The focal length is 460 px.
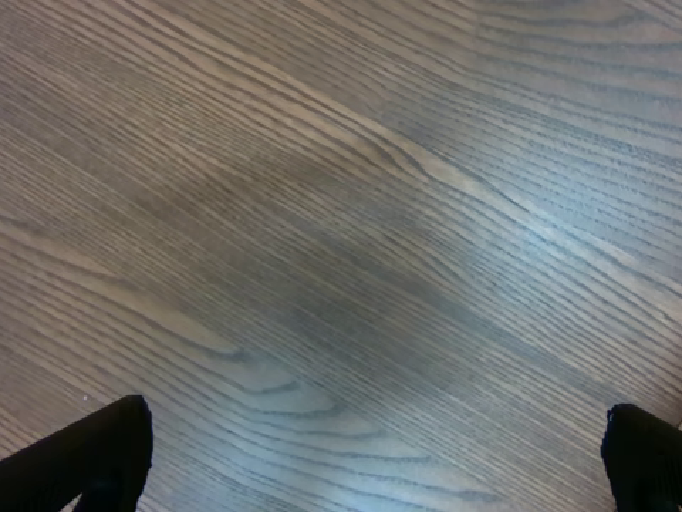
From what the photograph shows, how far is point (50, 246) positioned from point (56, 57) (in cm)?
11.9

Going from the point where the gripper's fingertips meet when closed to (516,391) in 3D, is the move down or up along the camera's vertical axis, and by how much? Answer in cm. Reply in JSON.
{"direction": "down", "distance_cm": 4.7}

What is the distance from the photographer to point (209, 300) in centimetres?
29.7

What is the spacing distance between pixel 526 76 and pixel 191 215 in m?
0.216

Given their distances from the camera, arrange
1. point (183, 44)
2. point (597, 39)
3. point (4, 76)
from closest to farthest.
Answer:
point (597, 39), point (183, 44), point (4, 76)

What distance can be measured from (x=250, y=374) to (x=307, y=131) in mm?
154

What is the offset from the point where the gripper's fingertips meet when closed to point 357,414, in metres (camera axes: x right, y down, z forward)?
(0.003, 0.064, 0.190)

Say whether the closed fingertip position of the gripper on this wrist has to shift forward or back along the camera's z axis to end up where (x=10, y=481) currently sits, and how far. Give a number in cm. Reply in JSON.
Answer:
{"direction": "back", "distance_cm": 2.9}

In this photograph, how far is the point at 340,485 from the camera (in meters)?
0.290

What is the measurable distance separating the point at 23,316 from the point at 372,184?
9.68 inches

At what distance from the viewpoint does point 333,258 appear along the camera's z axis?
280mm

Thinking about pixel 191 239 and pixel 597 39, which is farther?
pixel 191 239

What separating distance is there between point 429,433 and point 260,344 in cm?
11.8

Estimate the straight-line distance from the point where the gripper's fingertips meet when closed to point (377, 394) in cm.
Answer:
19.4

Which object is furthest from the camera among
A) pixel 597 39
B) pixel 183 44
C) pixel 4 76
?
pixel 4 76

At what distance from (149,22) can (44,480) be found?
0.290 meters

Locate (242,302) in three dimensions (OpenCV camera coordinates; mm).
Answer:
(-60, 29, 293)

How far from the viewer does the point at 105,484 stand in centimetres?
8.6

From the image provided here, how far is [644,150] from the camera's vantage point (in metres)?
0.244

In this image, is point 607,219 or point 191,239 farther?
point 191,239

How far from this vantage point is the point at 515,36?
253 millimetres

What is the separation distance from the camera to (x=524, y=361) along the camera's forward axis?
0.868 ft

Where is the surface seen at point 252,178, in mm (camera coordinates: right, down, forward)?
(-53, -47, 286)

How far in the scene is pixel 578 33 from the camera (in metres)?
0.247

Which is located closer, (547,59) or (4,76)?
(547,59)

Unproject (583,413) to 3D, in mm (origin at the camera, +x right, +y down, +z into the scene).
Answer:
(144, 93, 260)

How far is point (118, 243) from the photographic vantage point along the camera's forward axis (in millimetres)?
305
